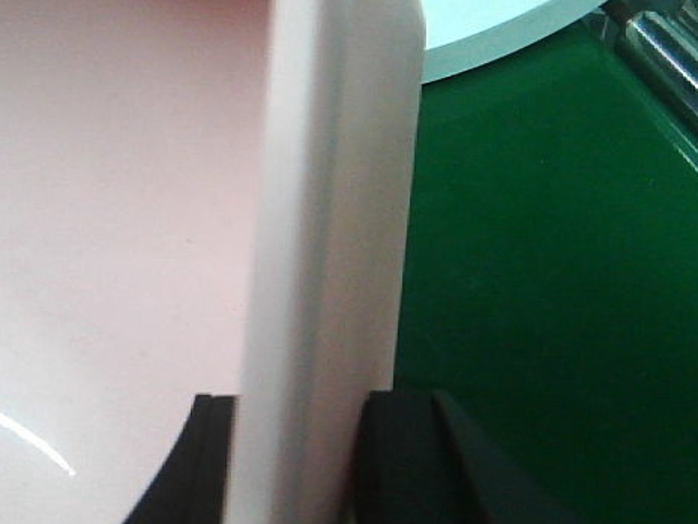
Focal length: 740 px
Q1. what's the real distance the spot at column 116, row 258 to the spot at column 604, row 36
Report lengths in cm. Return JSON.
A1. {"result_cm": 34.7}

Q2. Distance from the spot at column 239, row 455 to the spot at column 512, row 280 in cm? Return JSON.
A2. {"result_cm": 33.9}

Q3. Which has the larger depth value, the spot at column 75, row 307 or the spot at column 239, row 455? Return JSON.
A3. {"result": "spot at column 75, row 307"}

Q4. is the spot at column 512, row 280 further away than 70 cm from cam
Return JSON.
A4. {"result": false}

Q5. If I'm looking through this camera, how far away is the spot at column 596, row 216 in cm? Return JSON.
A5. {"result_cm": 40.4}

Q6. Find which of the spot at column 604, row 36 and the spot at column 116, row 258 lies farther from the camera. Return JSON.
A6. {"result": "spot at column 604, row 36"}

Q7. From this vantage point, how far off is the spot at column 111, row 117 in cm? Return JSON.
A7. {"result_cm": 22.5}

